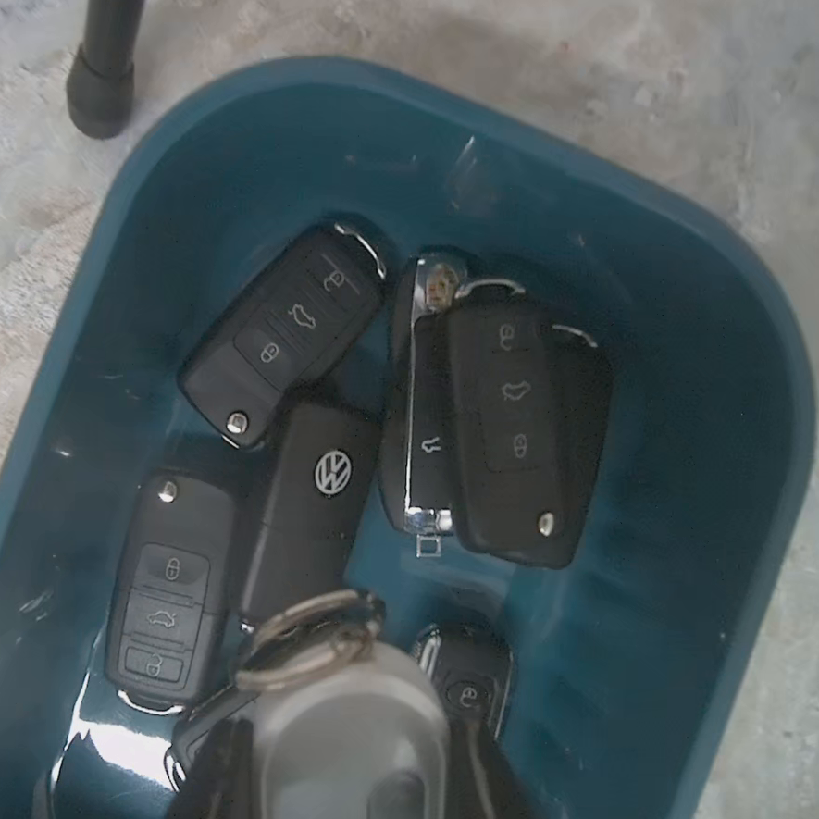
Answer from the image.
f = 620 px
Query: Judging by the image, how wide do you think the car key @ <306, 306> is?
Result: 3.3 cm
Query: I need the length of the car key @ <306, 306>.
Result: 7.0 cm
